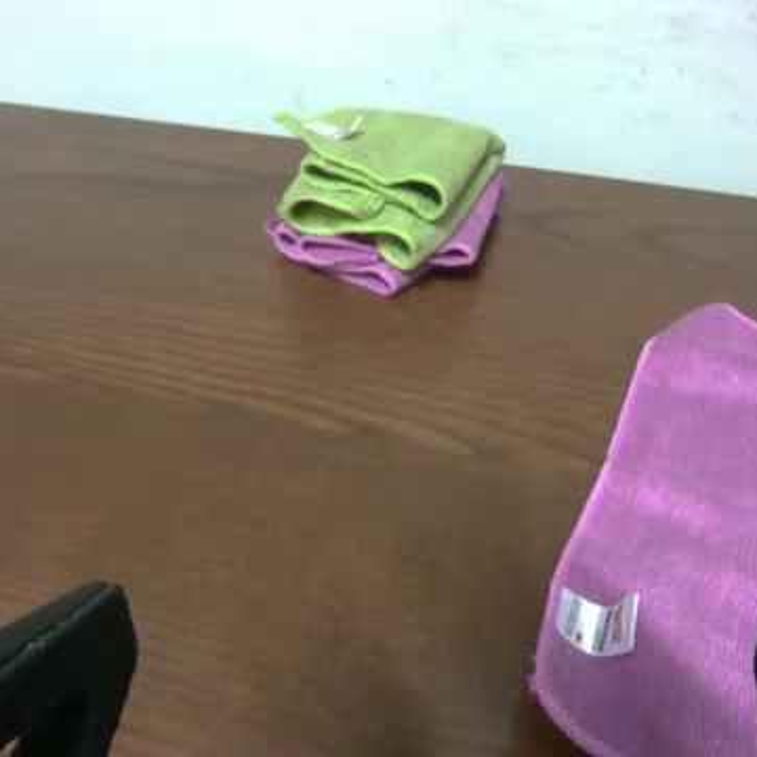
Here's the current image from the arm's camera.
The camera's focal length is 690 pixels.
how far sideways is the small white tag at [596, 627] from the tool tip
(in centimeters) Best guess: 6.1 centimeters right.
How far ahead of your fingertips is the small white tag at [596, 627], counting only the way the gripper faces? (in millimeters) Something like 123 millimeters.
